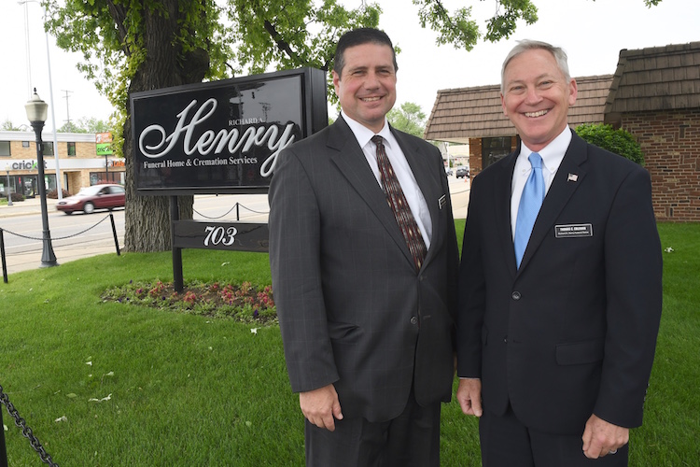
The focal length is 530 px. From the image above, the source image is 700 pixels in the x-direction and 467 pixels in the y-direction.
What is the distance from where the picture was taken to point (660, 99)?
13.2 m

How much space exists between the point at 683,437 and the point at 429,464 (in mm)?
1945

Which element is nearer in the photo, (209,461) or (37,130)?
(209,461)

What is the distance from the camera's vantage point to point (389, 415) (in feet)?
7.01

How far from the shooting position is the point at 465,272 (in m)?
2.27

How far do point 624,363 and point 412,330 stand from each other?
2.47ft

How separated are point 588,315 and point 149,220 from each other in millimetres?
9756

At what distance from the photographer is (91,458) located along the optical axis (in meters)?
3.35

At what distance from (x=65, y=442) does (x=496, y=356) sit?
3.03m

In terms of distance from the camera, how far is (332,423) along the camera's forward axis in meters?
2.05

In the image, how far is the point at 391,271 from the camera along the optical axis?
6.83ft

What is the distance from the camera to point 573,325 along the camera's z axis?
1.88 m

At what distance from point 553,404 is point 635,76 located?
46.4 ft

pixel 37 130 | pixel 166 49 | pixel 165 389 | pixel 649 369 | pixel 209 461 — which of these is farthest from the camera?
pixel 37 130

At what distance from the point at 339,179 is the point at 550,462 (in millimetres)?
1329

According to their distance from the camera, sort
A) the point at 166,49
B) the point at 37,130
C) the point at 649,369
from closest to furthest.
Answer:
the point at 649,369, the point at 166,49, the point at 37,130

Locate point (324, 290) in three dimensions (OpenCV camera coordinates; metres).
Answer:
(-0.10, 0.23, 2.13)

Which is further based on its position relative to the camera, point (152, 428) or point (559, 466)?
point (152, 428)

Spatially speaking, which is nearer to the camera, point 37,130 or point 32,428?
point 32,428

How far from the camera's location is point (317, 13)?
12.3m

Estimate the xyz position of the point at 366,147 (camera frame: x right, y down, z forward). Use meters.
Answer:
(0.07, -0.37, 2.29)

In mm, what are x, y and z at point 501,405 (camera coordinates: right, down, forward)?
(590, 669, 2059)

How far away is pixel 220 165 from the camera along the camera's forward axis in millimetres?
6863
